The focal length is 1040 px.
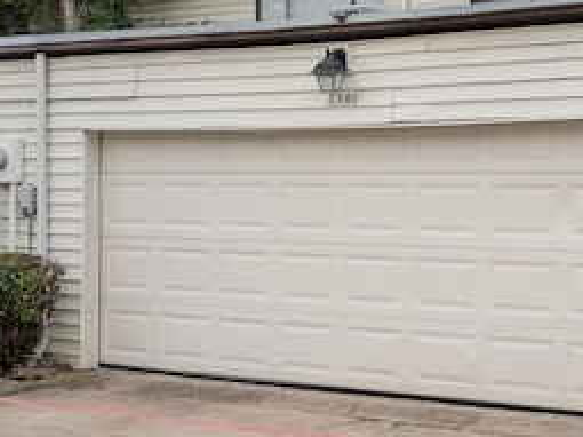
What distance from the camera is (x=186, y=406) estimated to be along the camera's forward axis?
8179 millimetres

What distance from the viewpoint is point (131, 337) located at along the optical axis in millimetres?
9537

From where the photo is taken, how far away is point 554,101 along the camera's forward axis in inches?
286

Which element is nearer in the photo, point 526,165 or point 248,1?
point 526,165

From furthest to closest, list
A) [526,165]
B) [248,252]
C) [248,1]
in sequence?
[248,1], [248,252], [526,165]

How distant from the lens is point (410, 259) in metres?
8.03

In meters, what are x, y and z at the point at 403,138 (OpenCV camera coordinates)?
(0.88, -0.63, 8.09)

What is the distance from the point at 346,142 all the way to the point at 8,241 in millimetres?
3556

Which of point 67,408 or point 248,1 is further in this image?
point 248,1

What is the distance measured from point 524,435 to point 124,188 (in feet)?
14.5

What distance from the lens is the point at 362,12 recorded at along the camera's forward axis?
8.33 metres

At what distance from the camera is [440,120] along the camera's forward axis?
776 centimetres

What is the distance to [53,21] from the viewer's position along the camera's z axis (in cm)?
1575

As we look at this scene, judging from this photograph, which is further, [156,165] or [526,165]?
[156,165]

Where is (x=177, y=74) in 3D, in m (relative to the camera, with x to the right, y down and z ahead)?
(-0.96, -1.23, 9.09)

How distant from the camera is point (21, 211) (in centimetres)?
985

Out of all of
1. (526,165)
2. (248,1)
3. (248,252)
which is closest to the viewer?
(526,165)

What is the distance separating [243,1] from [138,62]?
5.62 m

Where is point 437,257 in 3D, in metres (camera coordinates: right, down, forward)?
(1.12, 0.30, 7.90)

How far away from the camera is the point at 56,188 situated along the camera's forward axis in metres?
9.78

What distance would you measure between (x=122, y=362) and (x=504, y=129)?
13.6 ft

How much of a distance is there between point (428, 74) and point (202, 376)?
3319mm

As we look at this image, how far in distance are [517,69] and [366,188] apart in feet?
5.21
